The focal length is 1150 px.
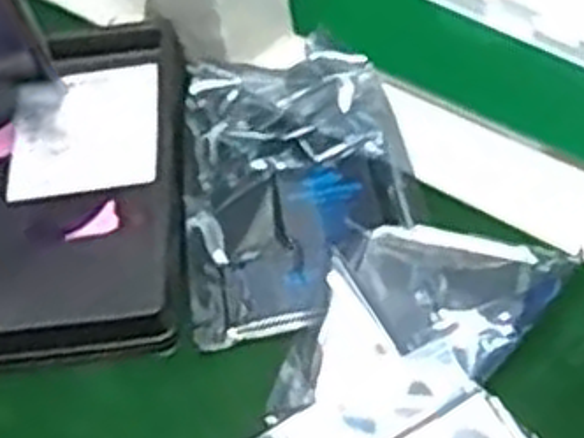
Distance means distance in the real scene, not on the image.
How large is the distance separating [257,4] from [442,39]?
99 millimetres

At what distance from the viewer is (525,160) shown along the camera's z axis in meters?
0.454

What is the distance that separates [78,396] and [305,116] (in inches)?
5.77

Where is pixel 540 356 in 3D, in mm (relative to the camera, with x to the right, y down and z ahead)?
(84, 46, 378)

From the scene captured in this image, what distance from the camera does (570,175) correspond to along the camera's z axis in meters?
0.449

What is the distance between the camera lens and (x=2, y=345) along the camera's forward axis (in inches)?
15.65

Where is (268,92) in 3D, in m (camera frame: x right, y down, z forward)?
(-0.009, -0.051, 0.470)

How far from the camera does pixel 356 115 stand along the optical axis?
47.5 cm

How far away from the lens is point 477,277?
1.274 ft

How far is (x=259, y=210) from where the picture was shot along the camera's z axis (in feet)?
1.460

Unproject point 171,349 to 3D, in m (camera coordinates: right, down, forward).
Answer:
(-0.041, 0.045, 0.405)

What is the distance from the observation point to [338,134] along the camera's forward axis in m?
0.475

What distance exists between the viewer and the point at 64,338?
39.6cm

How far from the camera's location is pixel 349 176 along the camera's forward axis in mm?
453
